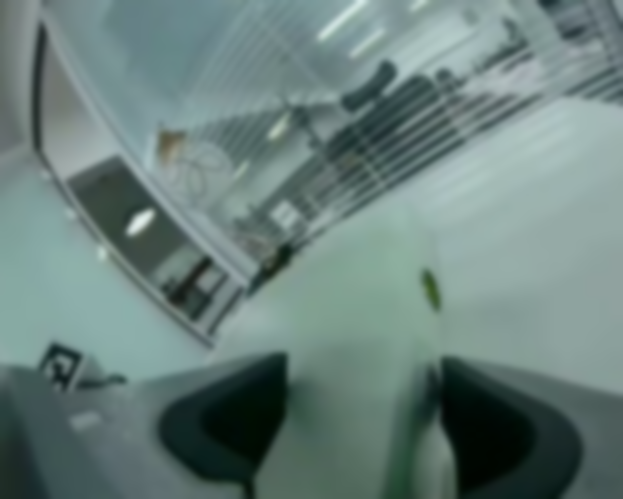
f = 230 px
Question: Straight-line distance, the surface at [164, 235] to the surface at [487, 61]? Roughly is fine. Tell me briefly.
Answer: About 184 inches.

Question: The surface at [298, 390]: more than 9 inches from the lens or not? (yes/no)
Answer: No.

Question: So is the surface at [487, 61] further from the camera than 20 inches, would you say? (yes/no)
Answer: No.

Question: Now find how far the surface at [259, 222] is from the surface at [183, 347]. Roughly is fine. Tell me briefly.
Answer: I get 45 inches.

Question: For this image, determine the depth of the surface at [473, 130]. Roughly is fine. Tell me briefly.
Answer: 11 inches or so.

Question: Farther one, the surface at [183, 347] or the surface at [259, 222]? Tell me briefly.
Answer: Farther: the surface at [183, 347]

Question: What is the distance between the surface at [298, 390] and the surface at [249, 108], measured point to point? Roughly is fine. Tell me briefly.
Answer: approx 20 inches

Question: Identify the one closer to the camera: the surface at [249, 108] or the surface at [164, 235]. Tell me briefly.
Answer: The surface at [249, 108] is in front.

